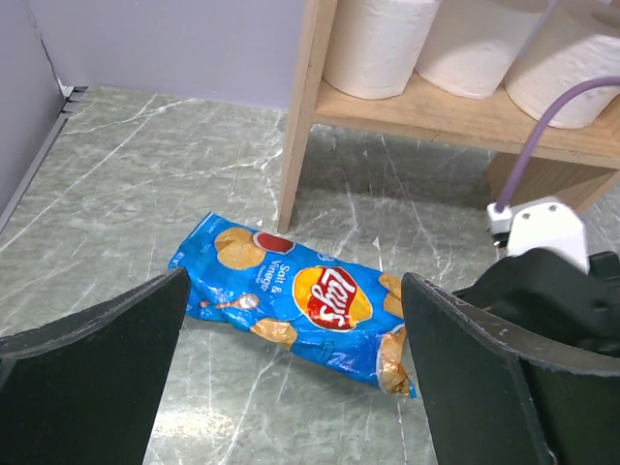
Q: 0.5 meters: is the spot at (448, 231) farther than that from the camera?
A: yes
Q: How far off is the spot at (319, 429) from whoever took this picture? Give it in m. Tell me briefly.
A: 0.409 meters.
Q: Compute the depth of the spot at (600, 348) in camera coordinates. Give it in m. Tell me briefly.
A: Somewhere near 0.185 meters.
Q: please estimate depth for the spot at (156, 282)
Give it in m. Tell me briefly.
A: I'd estimate 0.124 meters.
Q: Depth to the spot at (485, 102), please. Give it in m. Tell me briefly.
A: The spot at (485, 102) sits about 0.452 meters away.
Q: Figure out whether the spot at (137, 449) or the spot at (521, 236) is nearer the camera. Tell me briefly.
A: The spot at (137, 449) is the nearer one.
